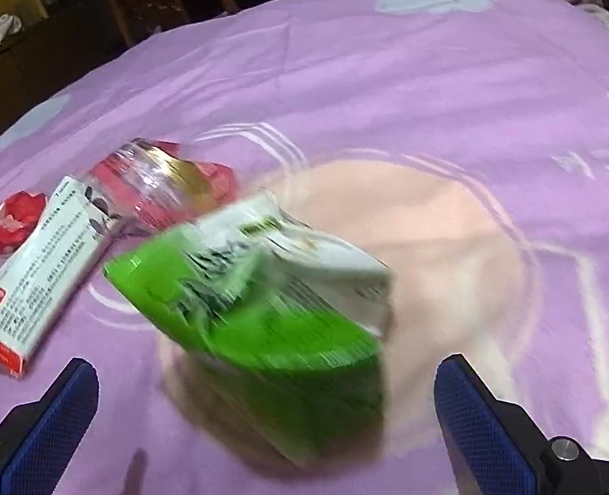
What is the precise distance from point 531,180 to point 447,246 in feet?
0.201

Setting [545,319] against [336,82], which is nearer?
[545,319]

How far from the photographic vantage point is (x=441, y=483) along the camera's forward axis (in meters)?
0.100

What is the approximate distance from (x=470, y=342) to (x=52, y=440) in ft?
0.409

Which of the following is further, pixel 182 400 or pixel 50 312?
pixel 50 312

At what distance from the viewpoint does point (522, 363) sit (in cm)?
11.6

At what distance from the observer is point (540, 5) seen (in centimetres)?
35.4

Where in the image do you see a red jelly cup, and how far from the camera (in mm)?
[14,221], 214 mm

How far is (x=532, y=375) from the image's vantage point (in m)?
0.112

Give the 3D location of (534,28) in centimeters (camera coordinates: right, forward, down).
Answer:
(22.1, 30.5, -20.2)

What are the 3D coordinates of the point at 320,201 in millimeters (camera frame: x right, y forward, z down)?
(8, 199, -22)

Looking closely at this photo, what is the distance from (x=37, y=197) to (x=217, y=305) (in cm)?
20.4

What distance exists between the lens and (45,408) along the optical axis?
7.6 cm

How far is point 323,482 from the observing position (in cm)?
10.9

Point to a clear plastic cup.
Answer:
[158, 177]

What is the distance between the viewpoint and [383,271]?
12.6cm

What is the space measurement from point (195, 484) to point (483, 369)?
100mm

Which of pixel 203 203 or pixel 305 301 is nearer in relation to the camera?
pixel 305 301

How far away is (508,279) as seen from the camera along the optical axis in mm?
140
